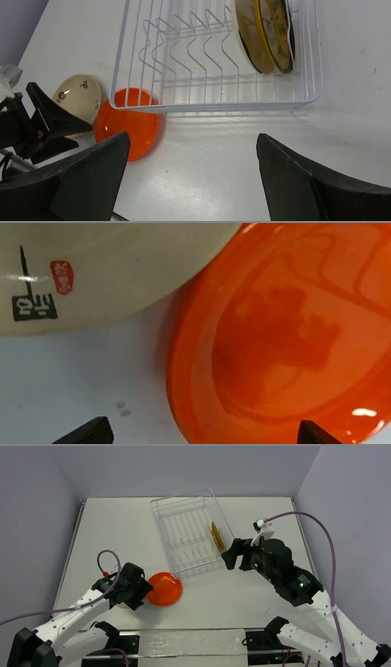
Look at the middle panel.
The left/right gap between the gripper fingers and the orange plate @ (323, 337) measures 2 in right.
